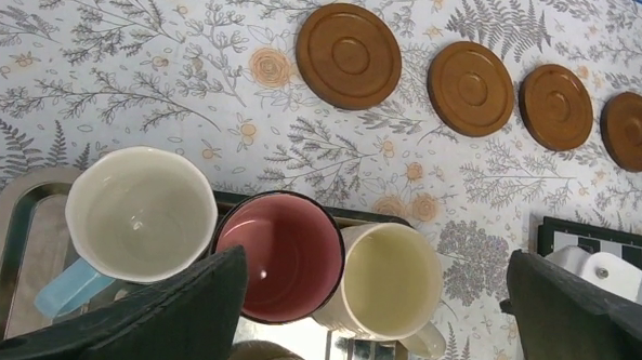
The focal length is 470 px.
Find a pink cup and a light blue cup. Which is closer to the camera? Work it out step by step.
Pink cup: pixel (265, 228), depth ≈ 41.1 cm
Light blue cup: pixel (141, 203), depth ≈ 35.2 cm
Comparison: 35.2 < 41.1
Closer: light blue cup
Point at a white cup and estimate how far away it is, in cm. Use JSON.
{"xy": [380, 307], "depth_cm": 42.7}
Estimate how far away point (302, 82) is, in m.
0.450
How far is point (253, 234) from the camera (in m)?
0.408
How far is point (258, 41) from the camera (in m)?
0.438
